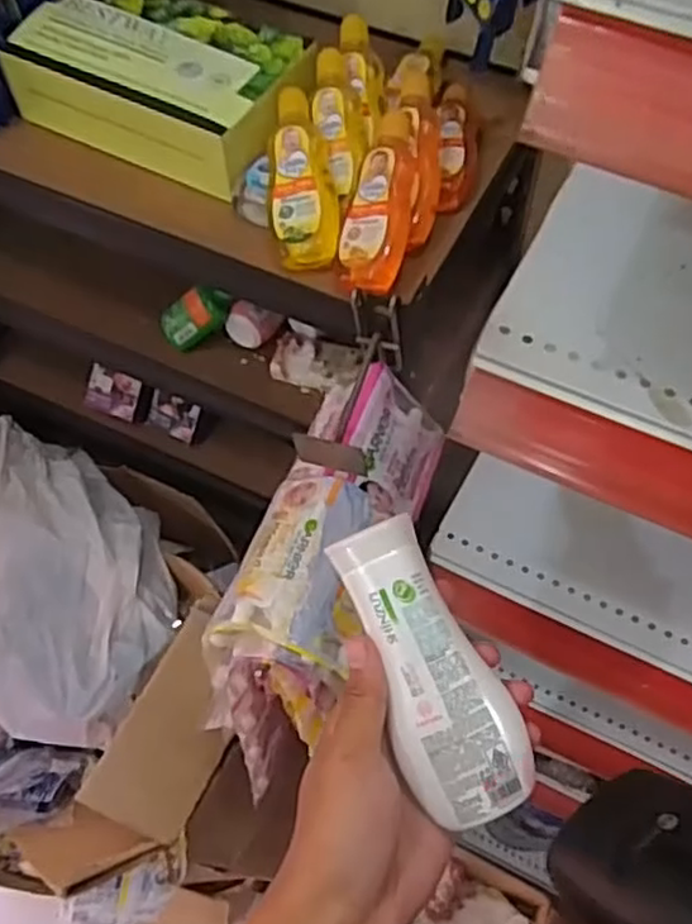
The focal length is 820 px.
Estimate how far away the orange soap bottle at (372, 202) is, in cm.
58.6
